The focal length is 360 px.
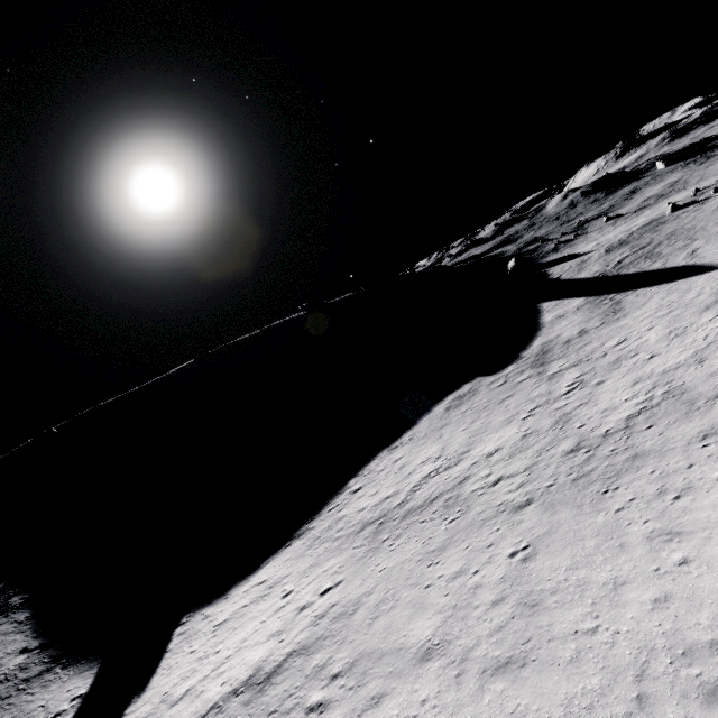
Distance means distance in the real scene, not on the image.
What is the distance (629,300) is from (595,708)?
33617mm

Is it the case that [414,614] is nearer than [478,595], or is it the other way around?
[478,595]

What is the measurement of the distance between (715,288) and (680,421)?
17.3m

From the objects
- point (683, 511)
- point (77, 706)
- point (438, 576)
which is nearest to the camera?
point (683, 511)

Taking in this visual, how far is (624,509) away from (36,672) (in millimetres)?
36032

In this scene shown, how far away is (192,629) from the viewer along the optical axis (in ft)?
70.7

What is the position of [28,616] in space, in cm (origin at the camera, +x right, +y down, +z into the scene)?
(-2784, 2169, 3025)

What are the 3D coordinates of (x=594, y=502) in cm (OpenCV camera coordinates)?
(817, 497, 1248)

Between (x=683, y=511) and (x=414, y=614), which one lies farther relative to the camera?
(x=414, y=614)

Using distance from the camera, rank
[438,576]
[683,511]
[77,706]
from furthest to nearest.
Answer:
[77,706], [438,576], [683,511]

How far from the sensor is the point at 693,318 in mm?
22391

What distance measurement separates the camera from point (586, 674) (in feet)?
25.8

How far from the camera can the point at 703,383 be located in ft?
51.2

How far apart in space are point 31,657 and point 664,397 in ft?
140

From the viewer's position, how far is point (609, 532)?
10984 millimetres

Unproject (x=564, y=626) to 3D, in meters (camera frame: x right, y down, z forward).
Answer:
(5.20, 6.76, 9.07)

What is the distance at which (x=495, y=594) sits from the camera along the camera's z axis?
441 inches

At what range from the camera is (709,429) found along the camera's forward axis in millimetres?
12797

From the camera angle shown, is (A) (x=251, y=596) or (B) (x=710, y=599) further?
(A) (x=251, y=596)

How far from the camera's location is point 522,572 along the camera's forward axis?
37.3 feet

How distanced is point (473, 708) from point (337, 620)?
7.48 m

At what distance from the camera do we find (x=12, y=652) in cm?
2655

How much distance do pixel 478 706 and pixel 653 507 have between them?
7.59 meters
